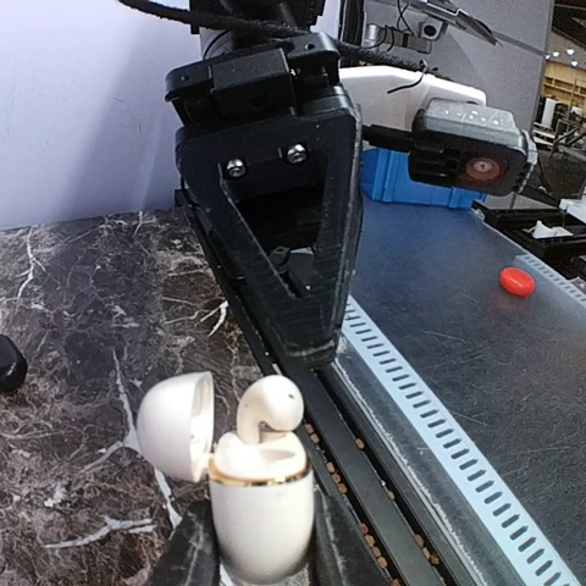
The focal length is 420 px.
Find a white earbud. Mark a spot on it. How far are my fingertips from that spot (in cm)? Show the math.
Where the fingertips would meet: pixel (265, 516), depth ~ 9.2 cm
White earbud: pixel (271, 402), depth ~ 8.0 cm
Forward = object depth - fingertip depth = 8.0 - 9.2 = -1.2 cm
Right of the fingertips ~ 0.1 cm
Down from the fingertips ~ -3.3 cm
Total distance = sqrt(forward**2 + right**2 + down**2) = sqrt((-1.2)**2 + 0.1**2 + (-3.3)**2) = 3.5 cm
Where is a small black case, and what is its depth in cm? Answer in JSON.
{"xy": [0, 360], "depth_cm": 29.8}
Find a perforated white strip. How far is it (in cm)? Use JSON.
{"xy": [526, 548], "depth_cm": 20.0}
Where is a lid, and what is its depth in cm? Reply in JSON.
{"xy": [176, 409], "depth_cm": 7.8}
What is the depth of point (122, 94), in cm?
57.7
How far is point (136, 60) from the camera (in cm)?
55.4
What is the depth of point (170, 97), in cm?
13.4
